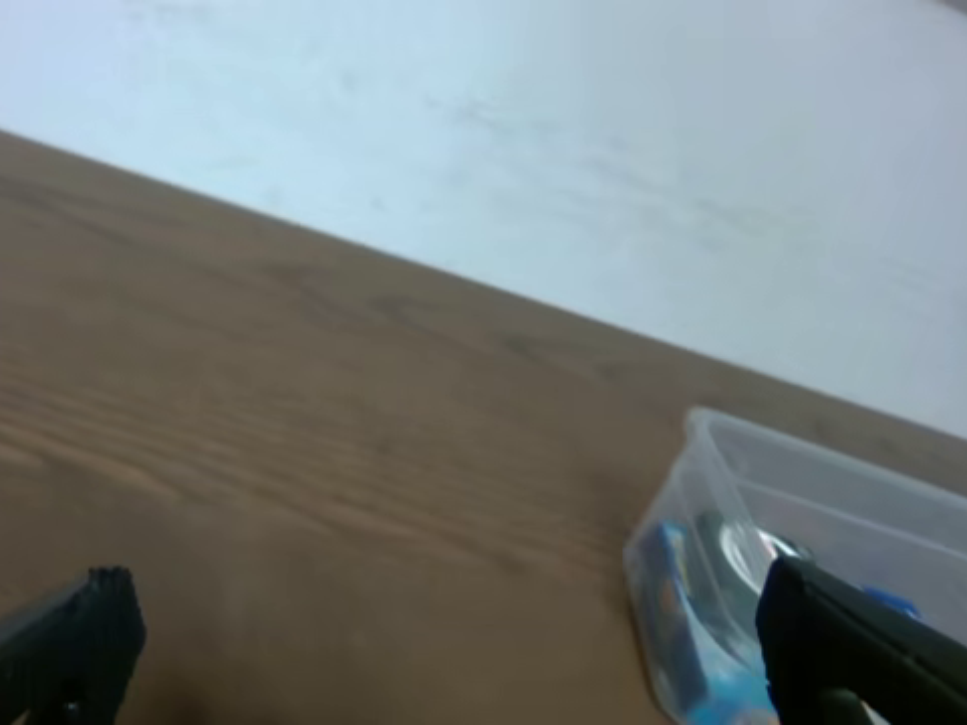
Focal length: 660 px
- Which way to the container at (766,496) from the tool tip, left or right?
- right
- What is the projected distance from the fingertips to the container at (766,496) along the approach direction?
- ~228 millimeters
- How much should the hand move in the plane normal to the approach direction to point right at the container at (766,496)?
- 187 millimeters right; 157 millimeters down
